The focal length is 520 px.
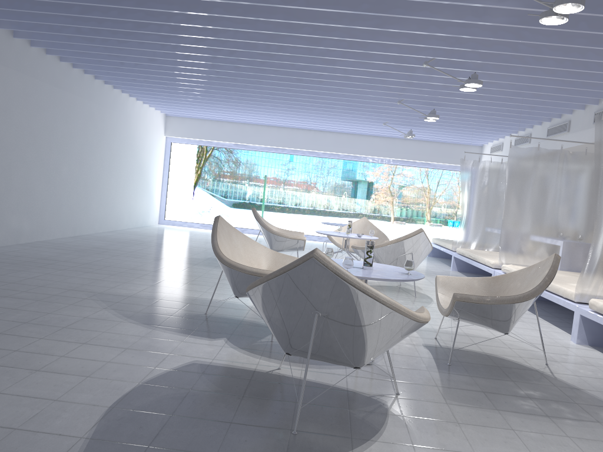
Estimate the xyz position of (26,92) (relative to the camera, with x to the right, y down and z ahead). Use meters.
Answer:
(-3.39, -1.65, 6.43)

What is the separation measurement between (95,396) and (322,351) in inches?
39.9

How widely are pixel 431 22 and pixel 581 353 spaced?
2.92 meters

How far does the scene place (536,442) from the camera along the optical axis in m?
2.28

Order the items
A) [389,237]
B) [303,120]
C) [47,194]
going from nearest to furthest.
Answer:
[47,194] < [303,120] < [389,237]

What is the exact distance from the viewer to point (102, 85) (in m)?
8.45

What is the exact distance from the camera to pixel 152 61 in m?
6.69

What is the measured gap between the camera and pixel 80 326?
330 centimetres

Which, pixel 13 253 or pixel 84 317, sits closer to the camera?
pixel 84 317

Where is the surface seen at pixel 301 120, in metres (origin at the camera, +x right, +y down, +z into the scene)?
(0.01, -2.11, 10.44)

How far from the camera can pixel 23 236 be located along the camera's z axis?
6.69 m

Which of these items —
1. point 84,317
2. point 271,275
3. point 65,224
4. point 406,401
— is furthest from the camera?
point 65,224

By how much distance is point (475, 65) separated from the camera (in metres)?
5.44

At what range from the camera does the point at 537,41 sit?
14.4 feet

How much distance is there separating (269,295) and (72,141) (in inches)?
254

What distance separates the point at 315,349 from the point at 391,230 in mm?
11156

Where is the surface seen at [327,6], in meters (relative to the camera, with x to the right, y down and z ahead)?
(0.21, -1.73, 4.13)

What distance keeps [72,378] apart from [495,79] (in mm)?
5188

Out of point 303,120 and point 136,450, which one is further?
point 303,120

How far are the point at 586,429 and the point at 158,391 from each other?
2024 mm

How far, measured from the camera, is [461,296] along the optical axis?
3.18 meters

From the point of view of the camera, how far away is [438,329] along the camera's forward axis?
12.9 feet

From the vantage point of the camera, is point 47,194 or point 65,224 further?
point 65,224
